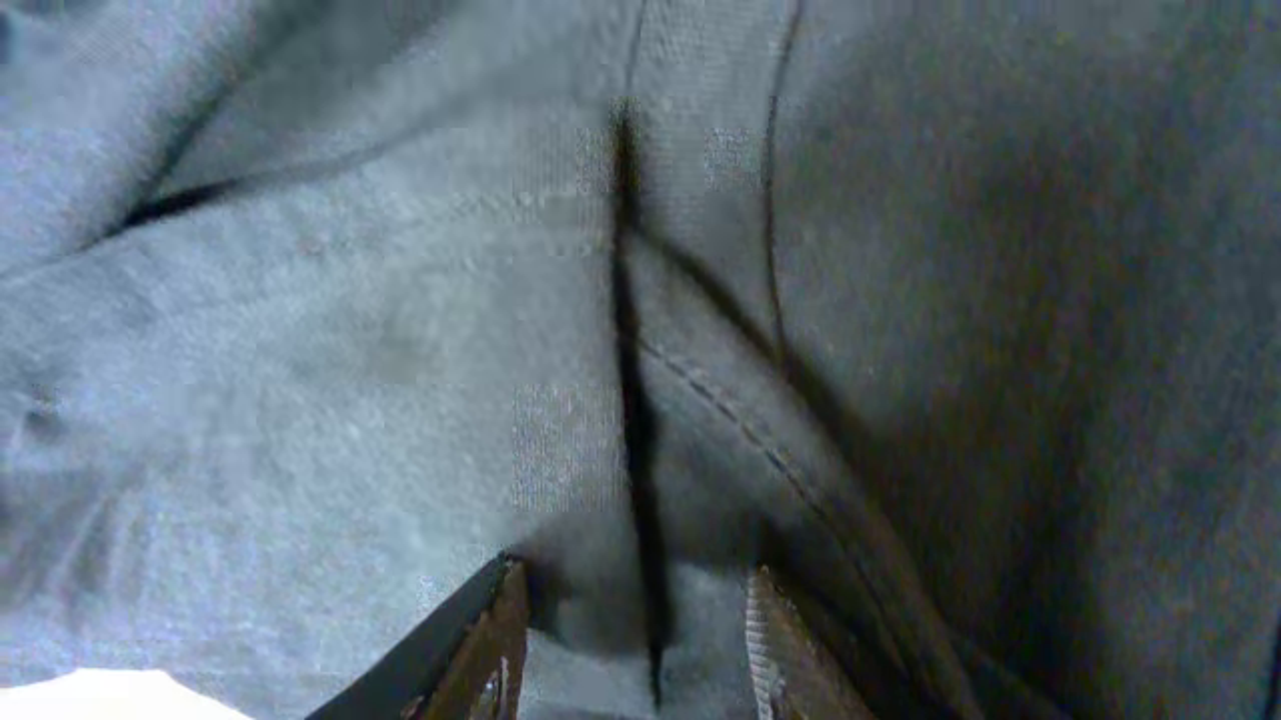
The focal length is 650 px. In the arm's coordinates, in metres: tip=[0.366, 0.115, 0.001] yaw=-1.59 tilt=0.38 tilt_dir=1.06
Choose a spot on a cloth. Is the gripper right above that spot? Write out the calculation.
Cloth: at (647, 291)
Where the gripper would land: (638, 587)
Error right in the picture ≈ -0.001 m
Error up in the picture ≈ 0.043 m
Picture right, in the arm's axes = (cos(yaw), sin(yaw)) = (cos(-1.59), sin(-1.59)) = (-0.019, -1.000)
Picture up, in the arm's axes = (-sin(yaw), cos(yaw)) = (1.000, -0.019)
Move = error right × picture right + error up × picture up = -0.001 × (-0.019, -1.000) + 0.043 × (1.000, -0.019) = (0.043, 0.000) m
New position = tip + move = (0.366, 0.115) + (0.043, 0.000) = (0.409, 0.115) m
Distance to move = √(0.043² + 0.000²) = 0.043 m
Lined up (within 0.02 m)? 0.043 ≥ 0.02, so no
